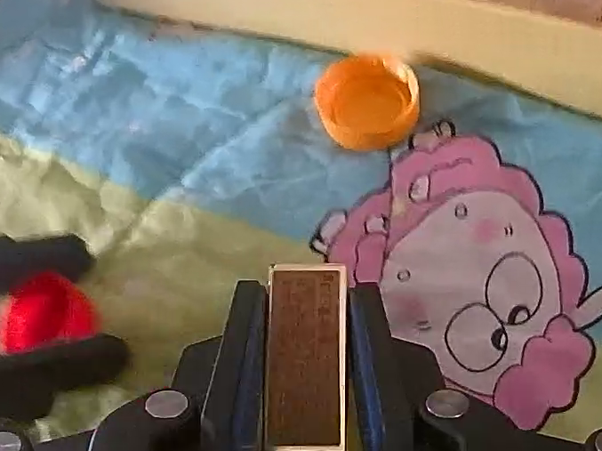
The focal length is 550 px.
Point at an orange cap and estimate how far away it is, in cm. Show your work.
Pixel: (366, 98)
Opposite edges: (315, 102), (418, 102)
Apparent span = 418 − 315 = 103 px
Real span ≈ 3.1 cm
Depth = focal length × real span / apparent span = 550 × 3.1 / 103 = 16.6 cm
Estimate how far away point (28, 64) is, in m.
0.231
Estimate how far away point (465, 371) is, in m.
0.118
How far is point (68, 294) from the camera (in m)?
0.141
